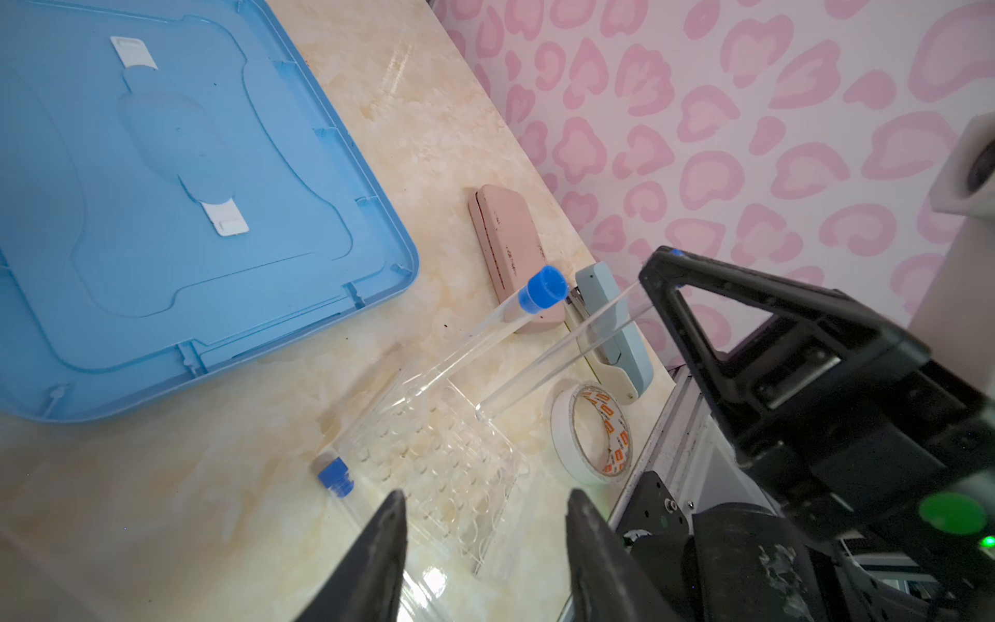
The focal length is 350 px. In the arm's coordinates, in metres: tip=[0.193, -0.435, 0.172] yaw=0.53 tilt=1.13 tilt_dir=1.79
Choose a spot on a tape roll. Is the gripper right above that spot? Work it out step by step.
Tape roll: at (588, 474)
Going straight down, the gripper lands at: (329, 535)
Error right in the image ~ 0.207 m
Error up in the image ~ 0.045 m
Image right, in the arm's axes = (cos(yaw), sin(yaw)) = (cos(0.53), sin(0.53)) = (0.863, 0.506)
Image up, in the arm's axes = (-sin(yaw), cos(yaw)) = (-0.506, 0.863)
Move = error right * image right + error up * image up = 0.207 * (0.863, 0.506) + 0.045 * (-0.506, 0.863) = (0.156, 0.144) m
New position = tip + move = (0.193, -0.435) + (0.156, 0.144) = (0.349, -0.291) m
Length of the move = sqrt(0.156**2 + 0.144**2) = 0.212 m
Lined up (within 0.02 m)? 0.212 >= 0.02, so no
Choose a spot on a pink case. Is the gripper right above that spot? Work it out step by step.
Pink case: at (499, 208)
Going straight down, the gripper lands at: (329, 535)
Error right in the image ~ 0.105 m
Error up in the image ~ 0.288 m
Image right, in the arm's axes = (cos(yaw), sin(yaw)) = (cos(0.53), sin(0.53)) = (0.863, 0.506)
Image up, in the arm's axes = (-sin(yaw), cos(yaw)) = (-0.506, 0.863)
Move = error right * image right + error up * image up = 0.105 * (0.863, 0.506) + 0.288 * (-0.506, 0.863) = (-0.055, 0.302) m
New position = tip + move = (0.193, -0.435) + (-0.055, 0.302) = (0.138, -0.133) m
Length of the move = sqrt((-0.055)**2 + 0.302**2) = 0.307 m
Lined up (within 0.02 m)? 0.307 >= 0.02, so no
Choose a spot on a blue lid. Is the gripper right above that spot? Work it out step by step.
Blue lid: at (202, 229)
Going straight down, the gripper lands at: (329, 535)
Error right in the image ~ -0.121 m
Error up in the image ~ 0.162 m
Image right, in the arm's axes = (cos(yaw), sin(yaw)) = (cos(0.53), sin(0.53)) = (0.863, 0.506)
Image up, in the arm's axes = (-sin(yaw), cos(yaw)) = (-0.506, 0.863)
Move = error right * image right + error up * image up = -0.121 * (0.863, 0.506) + 0.162 * (-0.506, 0.863) = (-0.186, 0.079) m
New position = tip + move = (0.193, -0.435) + (-0.186, 0.079) = (0.007, -0.356) m
Length of the move = sqrt((-0.186)**2 + 0.079**2) = 0.202 m
Lined up (within 0.02 m)? 0.202 >= 0.02, so no
